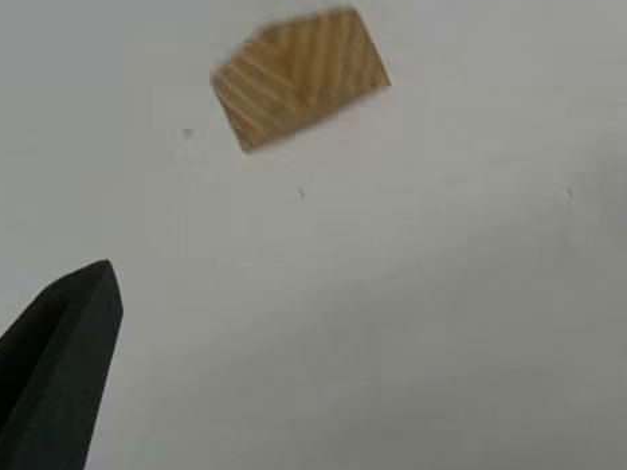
Query: Can you estimate how wide the wooden block actually is (inches)?
Result: 1.1 inches.
Query: Need to know how long the wooden block is before moving on. I need it in inches.
Result: 1.9 inches.
